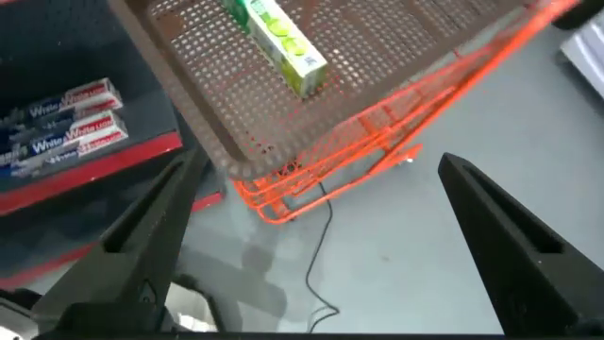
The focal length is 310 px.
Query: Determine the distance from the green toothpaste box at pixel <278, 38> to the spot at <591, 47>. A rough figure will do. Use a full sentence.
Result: In the real scene, the green toothpaste box at pixel <278, 38> and the spot at <591, 47> are separated by 159 cm, point to point.
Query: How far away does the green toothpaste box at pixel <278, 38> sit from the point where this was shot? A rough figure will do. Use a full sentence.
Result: The green toothpaste box at pixel <278, 38> sits 36 cm from the camera.
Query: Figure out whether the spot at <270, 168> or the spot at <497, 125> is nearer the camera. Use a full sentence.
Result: Comparing the spot at <497, 125> with the spot at <270, 168>, the nearer to the camera is the spot at <270, 168>.
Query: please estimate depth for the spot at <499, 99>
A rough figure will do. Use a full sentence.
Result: The spot at <499, 99> has a depth from the camera of 135 cm.
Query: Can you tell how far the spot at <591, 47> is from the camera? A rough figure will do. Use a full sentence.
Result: From the viewpoint of this photo, the spot at <591, 47> is 128 cm away.
